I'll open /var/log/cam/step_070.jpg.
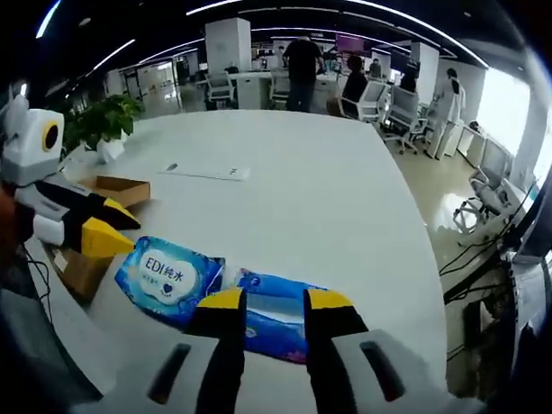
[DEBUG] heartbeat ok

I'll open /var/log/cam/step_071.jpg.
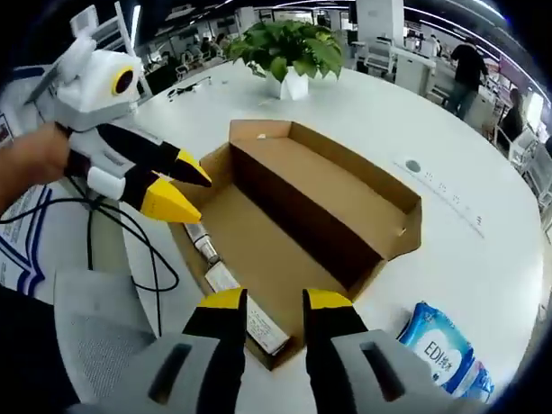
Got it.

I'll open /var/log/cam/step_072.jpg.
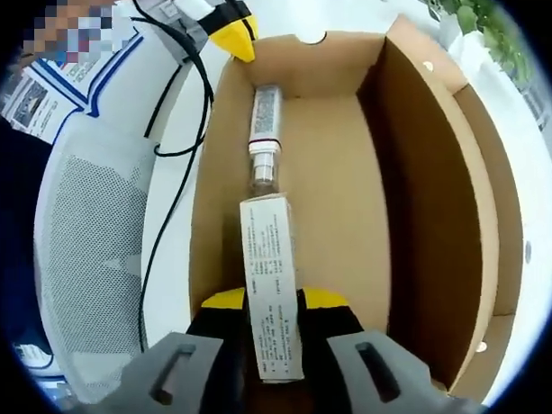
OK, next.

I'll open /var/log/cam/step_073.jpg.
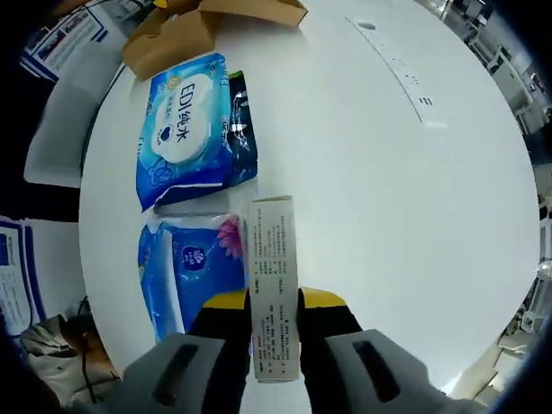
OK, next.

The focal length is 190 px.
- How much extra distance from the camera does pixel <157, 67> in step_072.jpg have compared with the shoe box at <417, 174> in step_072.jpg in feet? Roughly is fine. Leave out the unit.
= 4
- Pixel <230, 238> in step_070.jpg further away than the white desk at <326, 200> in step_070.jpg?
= No.
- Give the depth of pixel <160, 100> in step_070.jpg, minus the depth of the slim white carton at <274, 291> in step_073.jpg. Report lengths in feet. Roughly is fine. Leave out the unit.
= 13
